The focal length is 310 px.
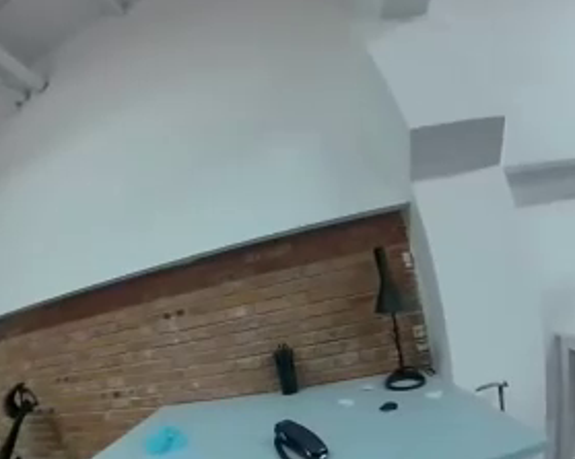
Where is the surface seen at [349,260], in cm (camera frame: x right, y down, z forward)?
(26.7, 12.7, 138.8)

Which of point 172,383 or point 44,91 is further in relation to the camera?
point 44,91

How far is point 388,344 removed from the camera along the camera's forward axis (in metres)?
1.296

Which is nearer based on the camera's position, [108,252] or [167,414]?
[167,414]

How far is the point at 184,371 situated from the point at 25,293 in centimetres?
100.4

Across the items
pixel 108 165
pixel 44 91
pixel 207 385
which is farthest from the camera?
pixel 44 91

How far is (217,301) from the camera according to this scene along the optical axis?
4.463 ft

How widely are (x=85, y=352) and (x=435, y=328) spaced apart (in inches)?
66.06

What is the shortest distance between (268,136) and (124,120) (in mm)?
746

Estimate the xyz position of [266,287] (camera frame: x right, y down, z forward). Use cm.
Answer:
(-8.5, 25.0, 136.9)

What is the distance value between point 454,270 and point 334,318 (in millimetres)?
504

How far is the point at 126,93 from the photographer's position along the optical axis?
151.2 cm

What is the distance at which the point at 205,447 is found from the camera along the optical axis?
0.721 metres

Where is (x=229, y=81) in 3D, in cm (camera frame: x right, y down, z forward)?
(-23.9, -70.9, 147.4)

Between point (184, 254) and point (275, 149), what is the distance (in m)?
0.588

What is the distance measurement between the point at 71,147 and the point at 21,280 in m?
0.804

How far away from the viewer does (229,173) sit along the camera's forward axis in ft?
4.454

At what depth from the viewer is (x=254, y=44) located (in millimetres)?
1519

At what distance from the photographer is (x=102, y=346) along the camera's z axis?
4.319 ft

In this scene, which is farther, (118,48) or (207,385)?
(118,48)

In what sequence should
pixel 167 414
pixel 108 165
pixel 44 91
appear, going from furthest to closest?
pixel 44 91 → pixel 108 165 → pixel 167 414

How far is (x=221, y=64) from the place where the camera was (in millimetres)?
1502

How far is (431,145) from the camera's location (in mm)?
1182
